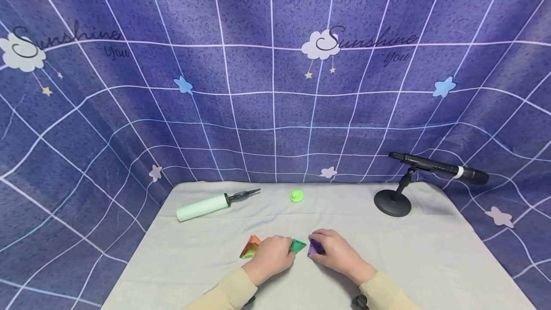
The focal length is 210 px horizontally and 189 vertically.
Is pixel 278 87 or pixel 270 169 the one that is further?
pixel 270 169

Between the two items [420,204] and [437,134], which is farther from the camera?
[420,204]

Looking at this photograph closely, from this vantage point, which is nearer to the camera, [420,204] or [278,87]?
[278,87]

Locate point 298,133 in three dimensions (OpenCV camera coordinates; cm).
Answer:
(5.2, -6.8, 59.1)

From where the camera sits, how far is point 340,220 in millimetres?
654

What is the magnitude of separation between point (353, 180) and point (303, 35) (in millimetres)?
555

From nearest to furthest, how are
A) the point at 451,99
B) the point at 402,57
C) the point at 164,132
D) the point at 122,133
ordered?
the point at 402,57, the point at 451,99, the point at 122,133, the point at 164,132

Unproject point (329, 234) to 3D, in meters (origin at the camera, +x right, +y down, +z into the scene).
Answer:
(0.127, 0.231, 0.535)

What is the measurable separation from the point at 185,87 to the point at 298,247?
1.796 feet

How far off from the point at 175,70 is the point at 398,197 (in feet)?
2.512

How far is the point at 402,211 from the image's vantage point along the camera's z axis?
67.0cm

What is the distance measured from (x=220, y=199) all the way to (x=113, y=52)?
0.509 meters

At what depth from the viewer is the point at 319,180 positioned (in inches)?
30.16

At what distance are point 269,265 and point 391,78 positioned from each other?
55.4 cm

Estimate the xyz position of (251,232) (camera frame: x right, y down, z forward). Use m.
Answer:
(-0.090, 0.264, 0.626)

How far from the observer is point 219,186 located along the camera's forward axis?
2.620 feet

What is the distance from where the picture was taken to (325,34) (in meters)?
0.393

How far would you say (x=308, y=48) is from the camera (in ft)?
1.351

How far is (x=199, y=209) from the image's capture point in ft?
2.200

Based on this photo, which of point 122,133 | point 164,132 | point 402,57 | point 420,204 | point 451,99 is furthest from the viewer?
point 420,204

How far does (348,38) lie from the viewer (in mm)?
403

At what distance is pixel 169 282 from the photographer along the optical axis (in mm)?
527

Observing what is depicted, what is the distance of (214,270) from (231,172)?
1.124 ft
